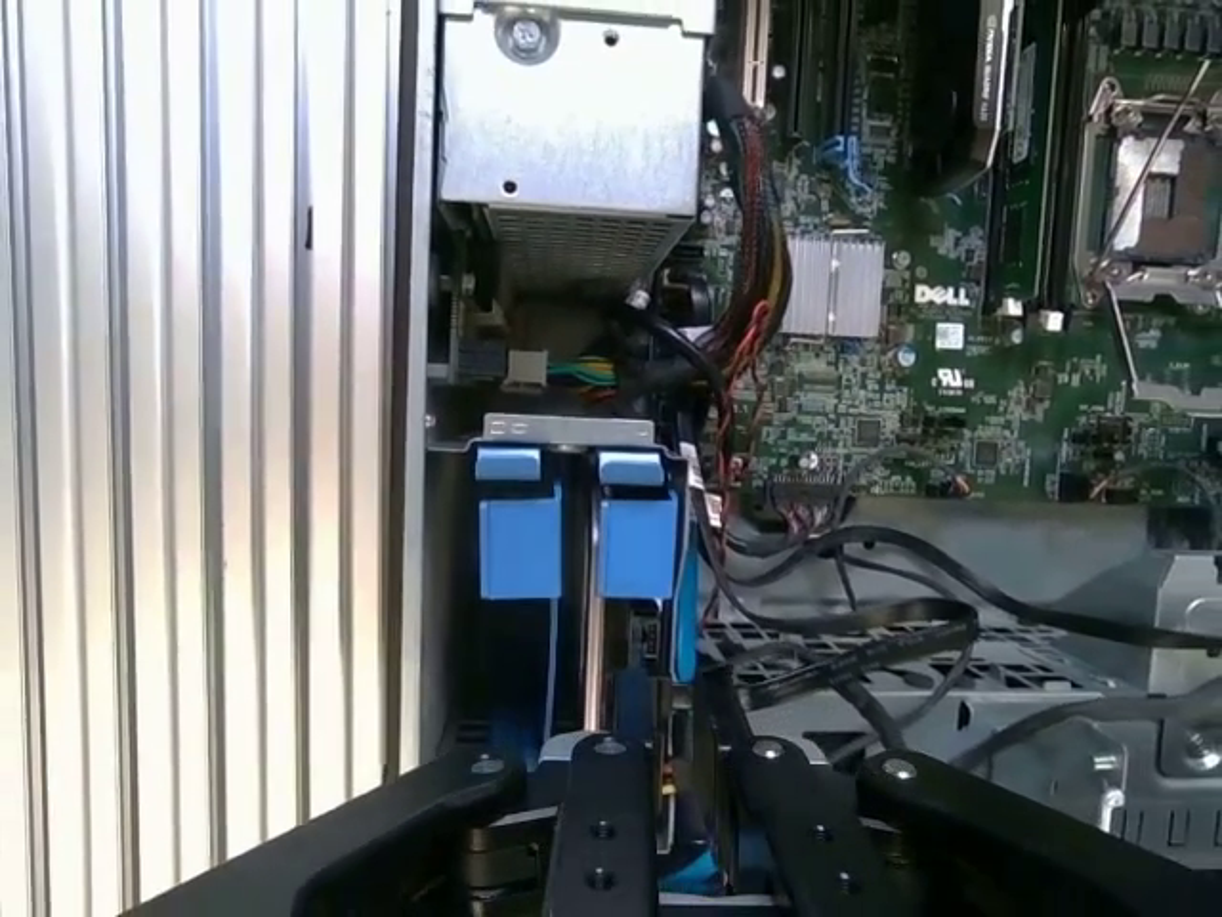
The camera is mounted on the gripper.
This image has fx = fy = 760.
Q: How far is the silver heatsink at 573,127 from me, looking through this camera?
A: Somewhere near 18.1 centimeters.
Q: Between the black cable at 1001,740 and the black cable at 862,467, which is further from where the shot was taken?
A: The black cable at 862,467 is the more distant one.
